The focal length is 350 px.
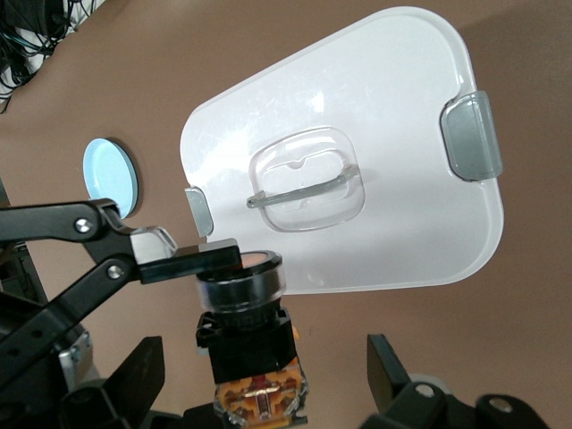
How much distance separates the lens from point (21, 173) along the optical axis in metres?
1.04

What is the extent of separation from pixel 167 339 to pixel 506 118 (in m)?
0.81

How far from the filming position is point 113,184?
0.78 metres

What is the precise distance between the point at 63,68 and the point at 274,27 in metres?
0.58

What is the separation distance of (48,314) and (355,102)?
27.0 cm

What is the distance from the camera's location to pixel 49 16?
2.456 feet

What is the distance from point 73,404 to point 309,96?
0.948 feet

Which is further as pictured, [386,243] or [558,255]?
[558,255]

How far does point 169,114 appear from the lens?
2.103ft

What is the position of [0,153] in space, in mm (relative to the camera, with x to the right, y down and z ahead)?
(-904, -197, 1078)

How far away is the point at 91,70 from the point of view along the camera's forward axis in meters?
0.73

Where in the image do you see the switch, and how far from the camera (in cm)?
[250, 308], 20.7 cm

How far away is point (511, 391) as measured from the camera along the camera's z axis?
0.44m

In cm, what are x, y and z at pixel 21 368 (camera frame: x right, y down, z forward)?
(-14.6, 8.4, 18.8)

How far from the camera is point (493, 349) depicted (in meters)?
0.44

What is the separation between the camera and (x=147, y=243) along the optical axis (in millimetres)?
209

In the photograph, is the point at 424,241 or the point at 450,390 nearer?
the point at 424,241
